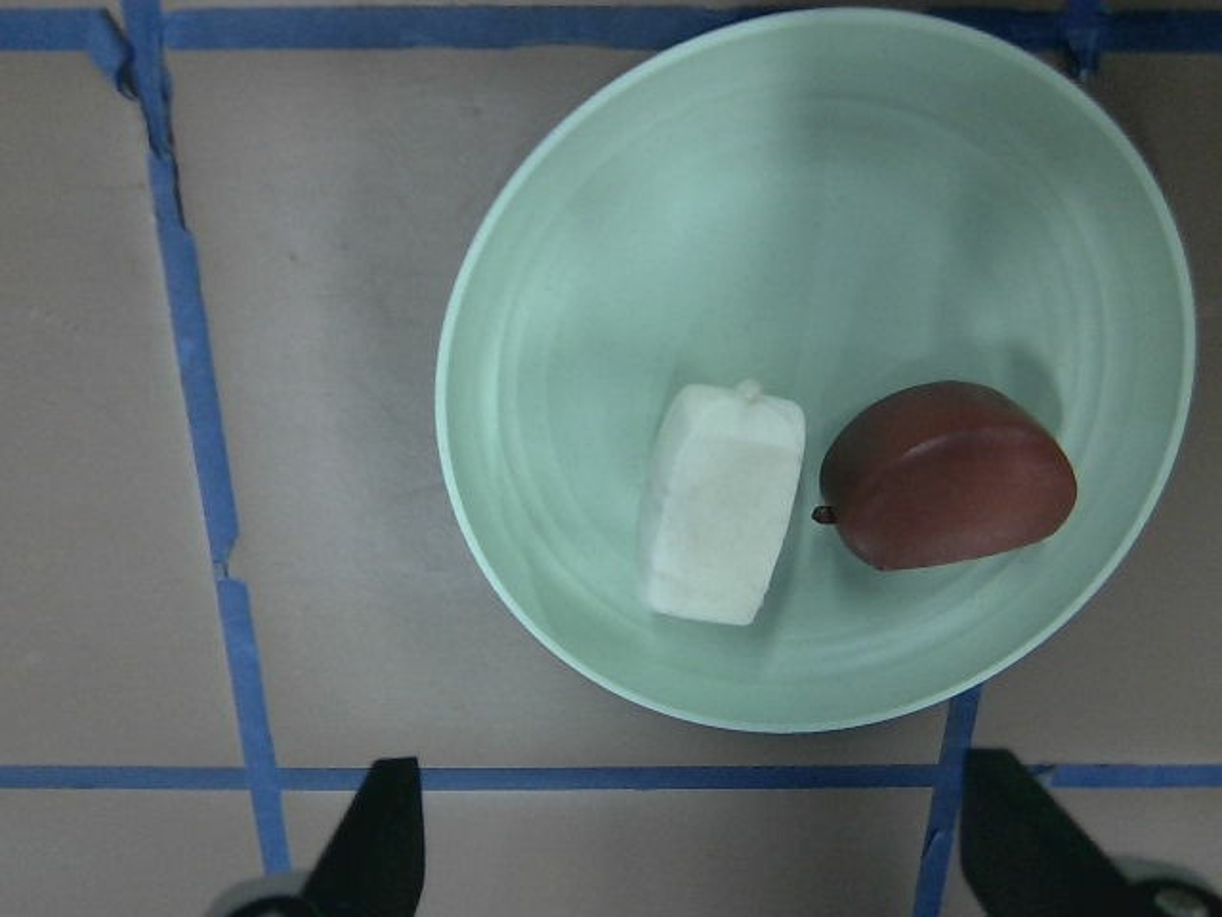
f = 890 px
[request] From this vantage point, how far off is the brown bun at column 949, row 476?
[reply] 0.227 m
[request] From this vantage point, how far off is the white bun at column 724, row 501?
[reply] 0.222 m
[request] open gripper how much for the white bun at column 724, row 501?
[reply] 0.038 m
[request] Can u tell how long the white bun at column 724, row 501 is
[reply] 0.063 m
